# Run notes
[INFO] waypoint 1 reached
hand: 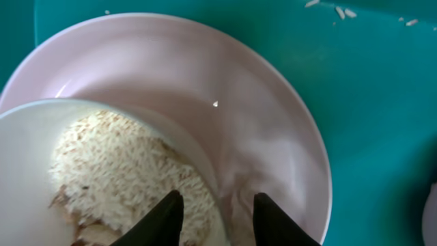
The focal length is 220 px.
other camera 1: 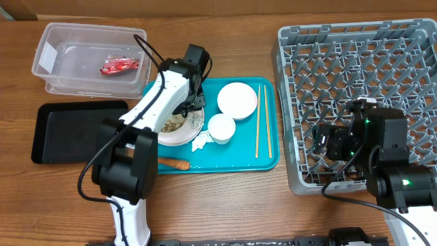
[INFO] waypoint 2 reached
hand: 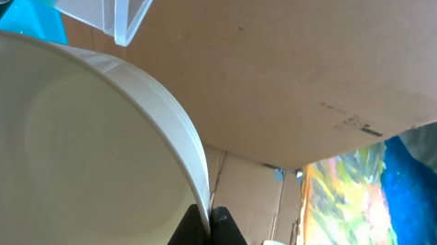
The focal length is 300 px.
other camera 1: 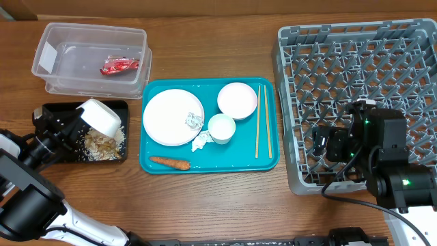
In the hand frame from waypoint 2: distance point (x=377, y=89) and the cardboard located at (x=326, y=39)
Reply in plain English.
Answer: The distance of point (x=377, y=89) from the cardboard located at (x=326, y=39) is about 197 mm.
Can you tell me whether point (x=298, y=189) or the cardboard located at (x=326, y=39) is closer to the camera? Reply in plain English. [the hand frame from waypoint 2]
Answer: Comparing how far point (x=298, y=189) and the cardboard located at (x=326, y=39) are from the camera, the nearer is the cardboard located at (x=326, y=39).
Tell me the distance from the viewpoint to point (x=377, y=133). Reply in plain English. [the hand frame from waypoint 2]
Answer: From where the picture was taken, point (x=377, y=133) is about 842 mm away.
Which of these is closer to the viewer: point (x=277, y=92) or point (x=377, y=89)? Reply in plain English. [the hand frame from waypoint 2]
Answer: Between point (x=377, y=89) and point (x=277, y=92), the nearer to the camera turns out to be point (x=377, y=89).
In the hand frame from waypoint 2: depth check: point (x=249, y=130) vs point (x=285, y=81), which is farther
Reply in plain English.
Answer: Between point (x=285, y=81) and point (x=249, y=130), the one that lies farther from the camera is point (x=249, y=130).
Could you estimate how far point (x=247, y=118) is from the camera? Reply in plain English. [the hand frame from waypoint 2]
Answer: The camera sees point (x=247, y=118) at a depth of 965 mm.
